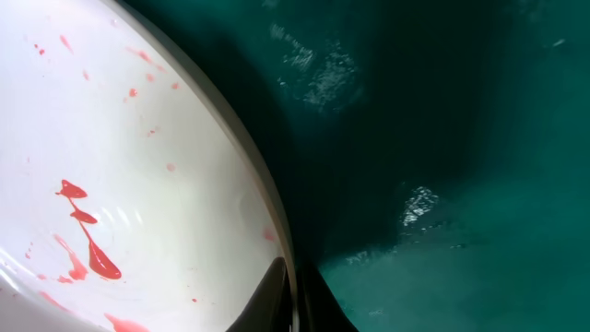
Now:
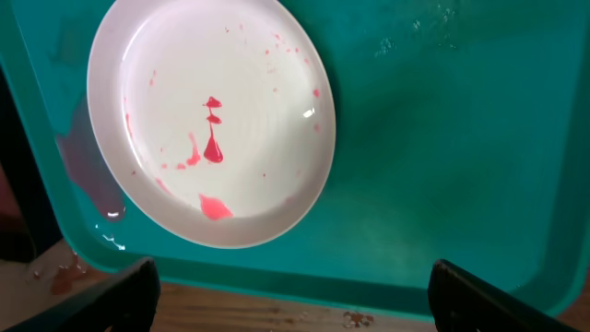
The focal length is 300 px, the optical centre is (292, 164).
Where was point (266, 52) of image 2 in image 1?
[132, 92]
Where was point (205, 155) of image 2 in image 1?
[92, 267]
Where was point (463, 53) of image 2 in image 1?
out of view
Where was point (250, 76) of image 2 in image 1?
[117, 141]
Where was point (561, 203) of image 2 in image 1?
out of view
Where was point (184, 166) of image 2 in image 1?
[70, 279]
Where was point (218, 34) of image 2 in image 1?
[26, 61]
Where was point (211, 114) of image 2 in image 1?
[76, 209]
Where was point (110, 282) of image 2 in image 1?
on the gripper
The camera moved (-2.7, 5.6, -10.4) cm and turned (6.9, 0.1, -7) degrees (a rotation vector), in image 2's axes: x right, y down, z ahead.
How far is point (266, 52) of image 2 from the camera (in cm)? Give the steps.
Same point in image 1: (132, 92)
Lens distortion: small
With the camera's turn undone = (132, 92) rotated by (-6.9, -0.1, 7) degrees = (143, 111)
Shift in x = 143 - 266 = -123 px
Pixels from centre = 143 - 292 = -149 px
Depth = (focal length * move right - pixels from centre * move ahead) / shift = (300 * (-2.7) - (-149) * (-10.4)) / (-123) = (-810 - 1549.6) / (-123) = -2359.6 / (-123) = 19.2 cm
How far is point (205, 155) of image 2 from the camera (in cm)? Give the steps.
Same point in image 1: (92, 267)
Lens distortion: small
With the camera's turn undone = (92, 267) rotated by (-6.9, -0.1, 7) degrees = (68, 282)
Shift in x = 68 - 205 = -137 px
Pixels from centre = 68 - 292 = -224 px
Depth = (focal length * move right - pixels from centre * move ahead) / shift = (300 * (-2.7) - (-224) * (-10.4)) / (-137) = (-810 - 2329.6) / (-137) = -3139.6 / (-137) = 22.9 cm
